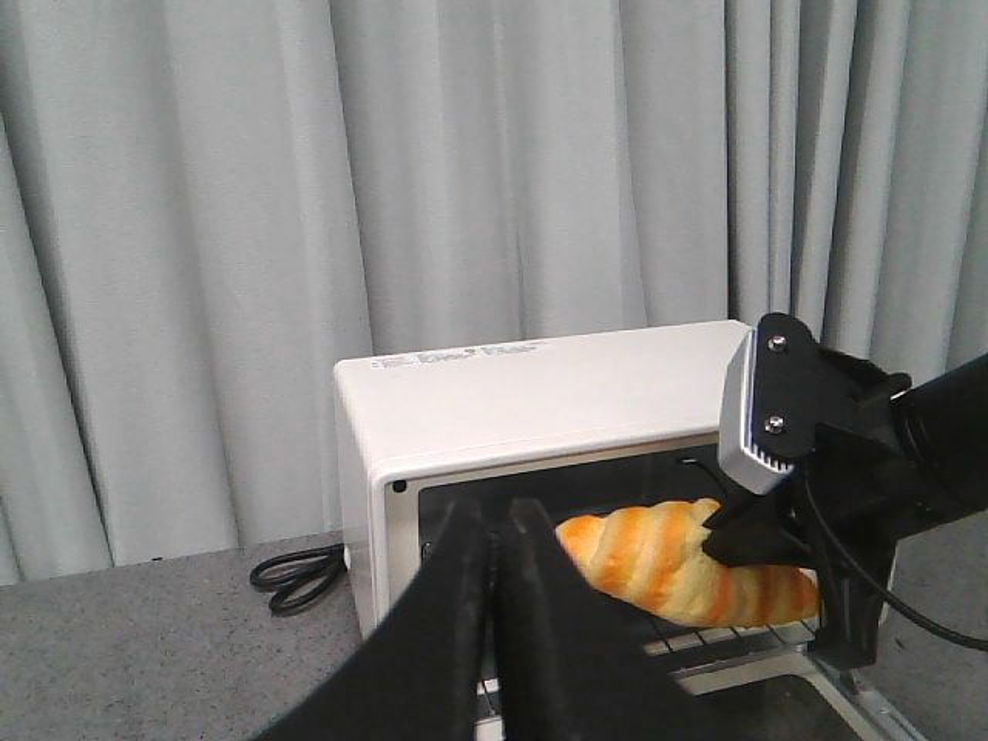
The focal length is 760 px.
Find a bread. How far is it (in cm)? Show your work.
Pixel: (639, 554)
Opposite edges: (686, 502), (686, 624)
Apparent size = 624 - 502 = 122 px
Actual size ≈ 6.4 cm
Distance from the camera = focal length × actual size / apparent size = 760 × 6.4 / 122 = 39.9 cm
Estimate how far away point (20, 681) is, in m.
0.539
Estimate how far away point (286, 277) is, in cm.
66.9
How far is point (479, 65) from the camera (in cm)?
68.1
